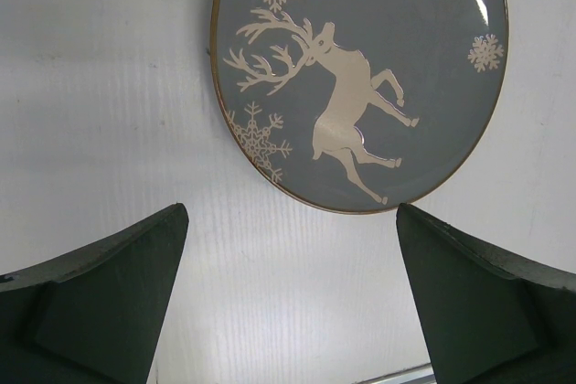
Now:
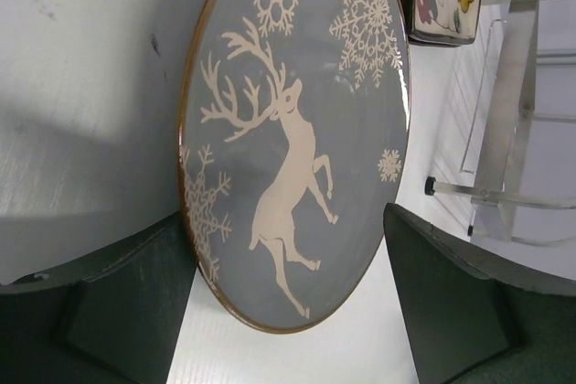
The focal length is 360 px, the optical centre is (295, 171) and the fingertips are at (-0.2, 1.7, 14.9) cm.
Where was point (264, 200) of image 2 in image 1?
[320, 123]
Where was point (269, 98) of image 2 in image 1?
[300, 51]
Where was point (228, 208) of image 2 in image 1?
[284, 136]
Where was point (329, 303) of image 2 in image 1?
[416, 189]
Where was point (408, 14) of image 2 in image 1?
out of view
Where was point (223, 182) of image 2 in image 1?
[275, 120]
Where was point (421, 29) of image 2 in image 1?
out of view
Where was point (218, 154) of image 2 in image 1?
[264, 104]
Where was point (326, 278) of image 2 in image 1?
[412, 170]
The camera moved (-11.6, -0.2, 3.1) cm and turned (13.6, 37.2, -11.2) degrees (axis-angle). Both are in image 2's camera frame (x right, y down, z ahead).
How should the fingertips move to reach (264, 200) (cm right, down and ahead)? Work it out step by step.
In image 1: (320, 123)
Lens distortion: small
Corrected for the turn = (320, 123) rotated by (-13.6, -37.2, 11.2) degrees = (62, 191)
Shift in x = 62 - 264 = -202 px
Pixels from centre = 62 - 295 = -233 px
Depth = (focal length * move right - pixels from centre * move ahead) / shift = (360 * (-11.6) - (-233) * 3.1) / (-202) = (-4176 - (-722.3)) / (-202) = -3453.7 / (-202) = 17.1 cm
Right of the camera = (x - centre x) * depth / focal length = (264 - 295) * 17.1 / 360 = -1.5 cm
Down from the camera = (y - centre y) * depth / focal length = (200 - 171) * 17.1 / 360 = 1.4 cm
From the fingertips = (right, down, depth) - fingertips = (-1.5, 1.4, 17.1) - (-0.2, 1.7, 14.9) = (-1.3, -0.3, 2.2) cm
Would closing now pinch that exact spot? no
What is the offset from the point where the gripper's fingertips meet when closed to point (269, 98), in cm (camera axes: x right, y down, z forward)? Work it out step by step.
In image 1: (300, 51)
Lens distortion: small
Corrected for the turn = (300, 51) rotated by (-13.6, -37.2, 11.2) degrees = (59, 106)
Shift in x = 59 - 269 = -210 px
Pixels from centre = 59 - 295 = -236 px
Depth = (focal length * move right - pixels from centre * move ahead) / shift = (360 * (-11.6) - (-236) * 3.1) / (-210) = (-4176 - (-731.6)) / (-210) = -3444.4 / (-210) = 16.4 cm
Right of the camera = (x - centre x) * depth / focal length = (269 - 295) * 16.4 / 360 = -1.2 cm
Down from the camera = (y - centre y) * depth / focal length = (98 - 171) * 16.4 / 360 = -3.3 cm
From the fingertips = (right, down, depth) - fingertips = (-1.2, -3.3, 16.4) - (-0.2, 1.7, 14.9) = (-1.0, -5.0, 1.5) cm
Would closing now pinch that exact spot? no
